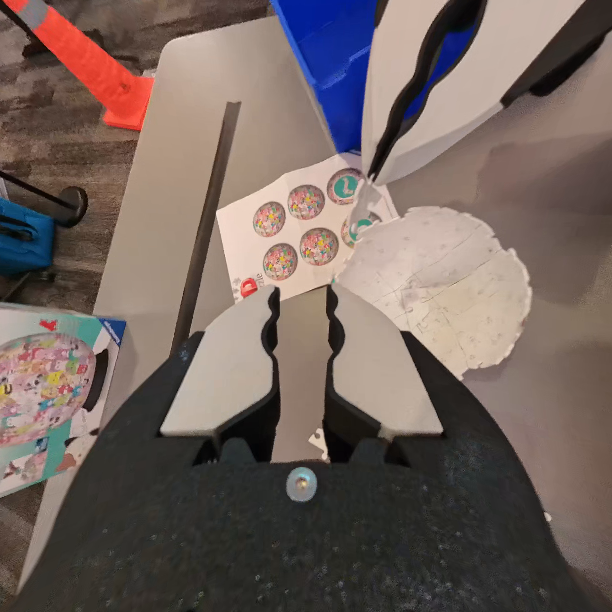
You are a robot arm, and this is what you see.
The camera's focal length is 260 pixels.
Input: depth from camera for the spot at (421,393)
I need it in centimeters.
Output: 7.1
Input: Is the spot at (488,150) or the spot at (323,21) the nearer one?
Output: spot at (488,150)
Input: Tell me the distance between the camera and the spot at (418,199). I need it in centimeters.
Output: 27.1
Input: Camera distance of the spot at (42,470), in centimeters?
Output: 29.3
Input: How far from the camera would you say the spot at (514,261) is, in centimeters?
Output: 16.0
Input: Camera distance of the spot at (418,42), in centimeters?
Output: 10.0
